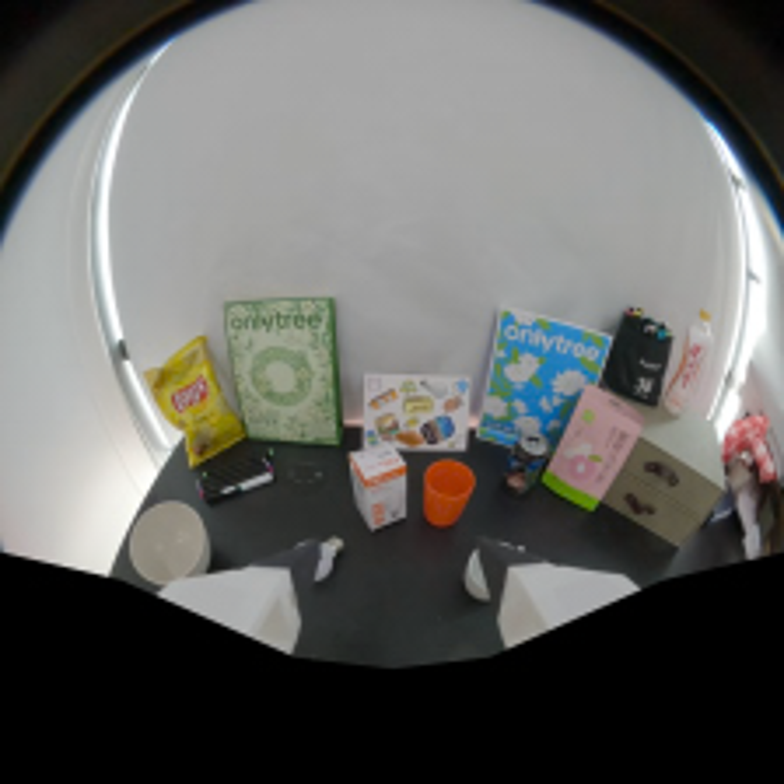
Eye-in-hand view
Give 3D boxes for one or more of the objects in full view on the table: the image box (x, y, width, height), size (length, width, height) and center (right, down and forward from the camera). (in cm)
1. white orange box: [350, 444, 56, 88], [6.6, 6.2, 12.8], [-2.2, 15.0, 43.0] cm
2. orange cup: [424, 458, 52, 70], [7.6, 6.7, 9.2], [8.0, 16.4, 44.6] cm

